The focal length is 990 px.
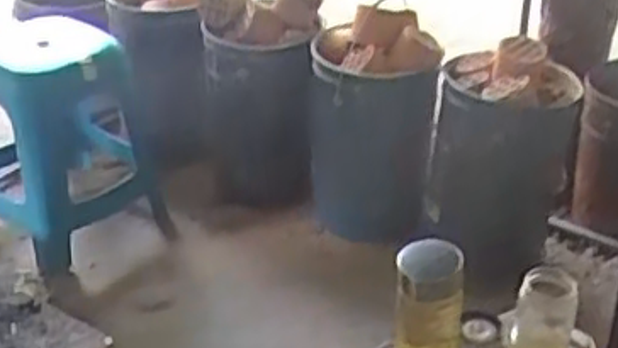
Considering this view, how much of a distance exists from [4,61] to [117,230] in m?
0.485

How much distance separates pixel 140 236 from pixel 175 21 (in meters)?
0.560

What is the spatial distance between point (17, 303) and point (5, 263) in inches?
12.00

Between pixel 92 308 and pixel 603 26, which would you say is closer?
pixel 92 308

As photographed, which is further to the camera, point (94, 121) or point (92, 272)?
point (94, 121)

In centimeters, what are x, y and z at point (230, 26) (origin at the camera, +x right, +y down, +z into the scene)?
(-19.9, -37.2, 248.9)

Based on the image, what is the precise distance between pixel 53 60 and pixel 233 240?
59.9 centimetres

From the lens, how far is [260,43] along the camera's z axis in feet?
8.058

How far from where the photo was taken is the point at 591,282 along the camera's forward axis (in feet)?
7.674

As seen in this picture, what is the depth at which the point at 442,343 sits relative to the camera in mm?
1264

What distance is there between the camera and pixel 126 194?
95.74 inches

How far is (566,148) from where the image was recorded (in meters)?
2.458

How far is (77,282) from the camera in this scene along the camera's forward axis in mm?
2233

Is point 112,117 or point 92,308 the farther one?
point 112,117

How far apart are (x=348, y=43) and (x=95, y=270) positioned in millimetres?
800

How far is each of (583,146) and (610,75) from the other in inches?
8.37

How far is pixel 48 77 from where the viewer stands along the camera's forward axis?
2234 millimetres

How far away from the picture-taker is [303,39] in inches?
96.92

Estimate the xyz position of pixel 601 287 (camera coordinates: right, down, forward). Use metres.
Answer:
(0.682, 0.265, 2.304)

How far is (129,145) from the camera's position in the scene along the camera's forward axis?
2561 millimetres

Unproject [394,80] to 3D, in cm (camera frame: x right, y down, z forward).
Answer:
(21.3, -23.2, 246.0)
